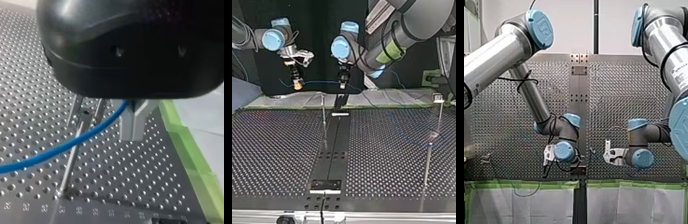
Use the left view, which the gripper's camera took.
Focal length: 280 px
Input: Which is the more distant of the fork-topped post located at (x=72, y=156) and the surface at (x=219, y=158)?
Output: surface at (x=219, y=158)
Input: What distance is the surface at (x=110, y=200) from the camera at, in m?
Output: 0.356
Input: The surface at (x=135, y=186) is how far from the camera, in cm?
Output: 39.1
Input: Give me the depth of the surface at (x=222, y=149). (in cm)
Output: 53.1
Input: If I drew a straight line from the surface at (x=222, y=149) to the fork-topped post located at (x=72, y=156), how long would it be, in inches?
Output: 13.2
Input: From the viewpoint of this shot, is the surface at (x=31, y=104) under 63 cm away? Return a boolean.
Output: true
